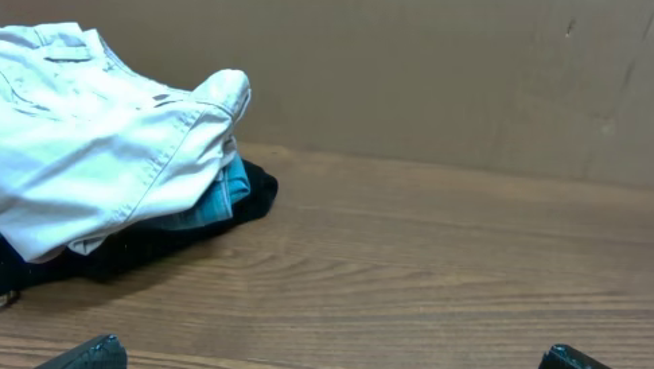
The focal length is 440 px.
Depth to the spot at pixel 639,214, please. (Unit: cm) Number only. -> 56.0
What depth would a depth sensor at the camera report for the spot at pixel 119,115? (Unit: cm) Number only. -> 31.9
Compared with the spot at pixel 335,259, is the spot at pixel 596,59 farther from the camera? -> yes
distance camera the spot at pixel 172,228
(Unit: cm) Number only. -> 35.4
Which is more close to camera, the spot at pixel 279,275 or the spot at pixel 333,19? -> spot at pixel 279,275
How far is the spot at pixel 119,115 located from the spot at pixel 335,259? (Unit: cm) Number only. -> 21.7
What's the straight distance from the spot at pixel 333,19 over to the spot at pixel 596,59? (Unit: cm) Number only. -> 34.8
